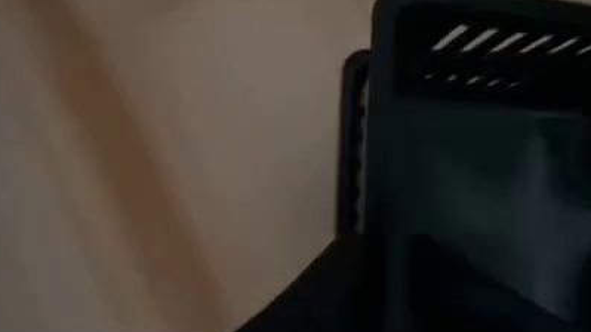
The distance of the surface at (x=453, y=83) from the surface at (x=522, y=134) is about 4.4cm.
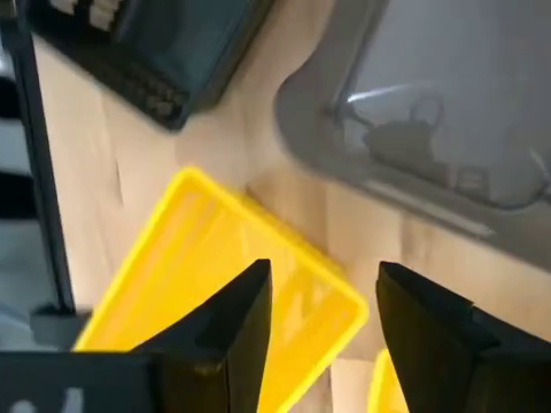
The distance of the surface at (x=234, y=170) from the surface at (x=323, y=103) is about 6.9cm.
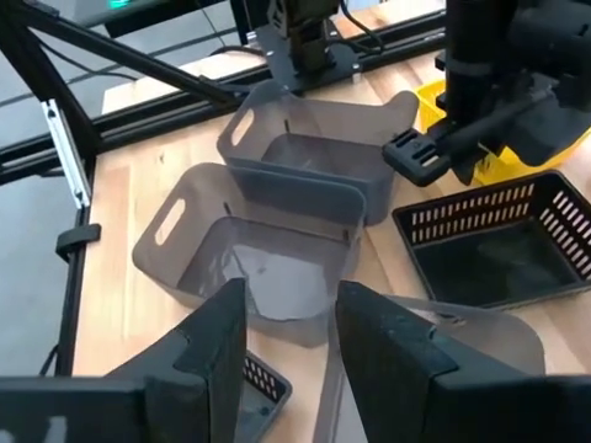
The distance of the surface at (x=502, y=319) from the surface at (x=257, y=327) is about 20.6cm.
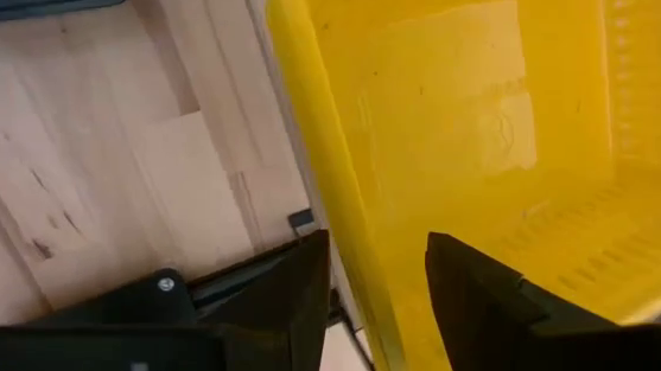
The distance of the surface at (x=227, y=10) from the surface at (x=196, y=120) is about 8.1cm.
